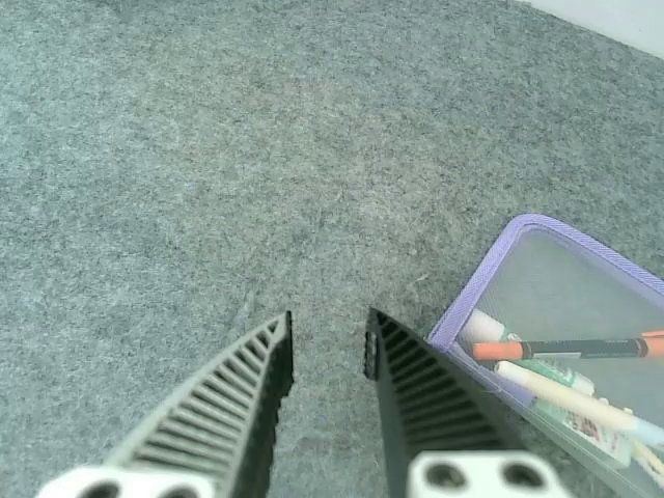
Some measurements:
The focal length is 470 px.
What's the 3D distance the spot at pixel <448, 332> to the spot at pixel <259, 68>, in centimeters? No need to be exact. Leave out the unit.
23
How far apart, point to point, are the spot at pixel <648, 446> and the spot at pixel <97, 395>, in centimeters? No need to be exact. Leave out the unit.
30
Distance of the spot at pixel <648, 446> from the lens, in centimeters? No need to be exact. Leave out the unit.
25
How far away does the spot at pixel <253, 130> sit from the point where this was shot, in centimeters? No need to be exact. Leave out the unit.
32
